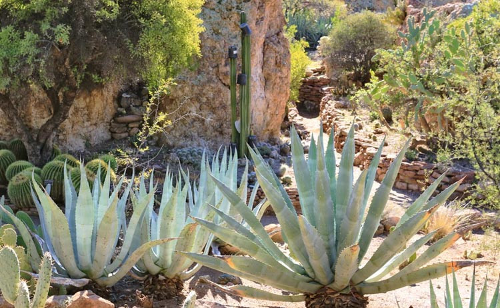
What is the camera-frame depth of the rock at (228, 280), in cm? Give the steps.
Edges: (218, 279), (241, 280)
Actual span across the view ~ 16.8 cm
Apparent span = sqrt((241 - 218)**2 + (280 - 279)**2) = 23 px
Focal length ~ 570 px
Depth = focal length * actual span / apparent span = 570 * 16.8 / 23 = 416.3 cm
